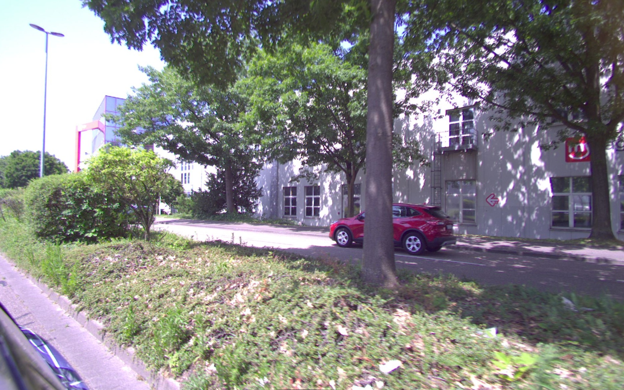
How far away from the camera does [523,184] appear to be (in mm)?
20051

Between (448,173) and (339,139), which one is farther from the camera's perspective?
(448,173)

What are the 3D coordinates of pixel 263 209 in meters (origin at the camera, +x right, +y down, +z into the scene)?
(-4.89, 1.62, 35.81)

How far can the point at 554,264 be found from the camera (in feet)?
30.0

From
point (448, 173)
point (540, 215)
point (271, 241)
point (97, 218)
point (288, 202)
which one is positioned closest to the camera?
point (97, 218)

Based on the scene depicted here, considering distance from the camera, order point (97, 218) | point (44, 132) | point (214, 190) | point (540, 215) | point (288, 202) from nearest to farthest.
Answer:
1. point (97, 218)
2. point (44, 132)
3. point (540, 215)
4. point (214, 190)
5. point (288, 202)

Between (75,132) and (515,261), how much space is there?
72.0 metres

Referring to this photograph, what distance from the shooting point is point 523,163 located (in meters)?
20.1

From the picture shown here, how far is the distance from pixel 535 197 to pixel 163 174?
827 inches

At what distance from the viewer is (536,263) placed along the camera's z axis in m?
8.98

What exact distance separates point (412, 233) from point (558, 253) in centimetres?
489

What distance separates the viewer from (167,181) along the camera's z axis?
7.64 metres

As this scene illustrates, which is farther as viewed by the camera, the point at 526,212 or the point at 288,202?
the point at 288,202

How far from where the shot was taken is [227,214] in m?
27.8

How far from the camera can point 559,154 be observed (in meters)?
18.9

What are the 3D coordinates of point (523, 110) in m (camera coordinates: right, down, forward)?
(8.75, -3.27, 13.14)

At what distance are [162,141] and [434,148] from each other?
19.9 meters

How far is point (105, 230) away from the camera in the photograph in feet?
30.8

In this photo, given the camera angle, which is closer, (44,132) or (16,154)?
(44,132)

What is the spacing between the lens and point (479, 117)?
21.8m

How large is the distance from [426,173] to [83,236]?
21.3 metres

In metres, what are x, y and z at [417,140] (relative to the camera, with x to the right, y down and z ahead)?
(8.32, -3.91, 24.54)

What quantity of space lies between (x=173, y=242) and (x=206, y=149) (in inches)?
602
